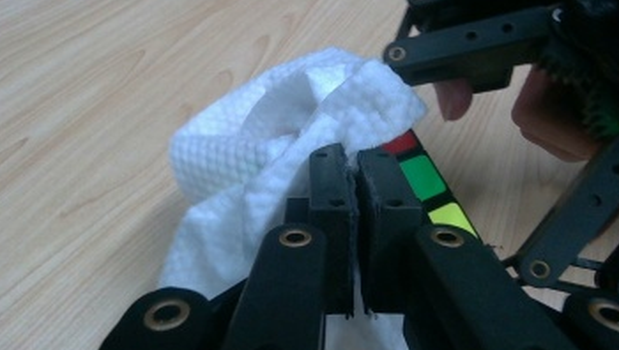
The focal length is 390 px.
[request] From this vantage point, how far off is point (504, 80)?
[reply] 14.3 cm
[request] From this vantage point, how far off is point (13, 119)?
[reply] 23.4 cm
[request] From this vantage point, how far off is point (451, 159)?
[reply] 24.6 cm
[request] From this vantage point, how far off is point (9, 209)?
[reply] 20.2 cm
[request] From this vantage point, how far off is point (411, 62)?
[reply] 12.1 cm
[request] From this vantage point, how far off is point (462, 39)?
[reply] 11.8 cm
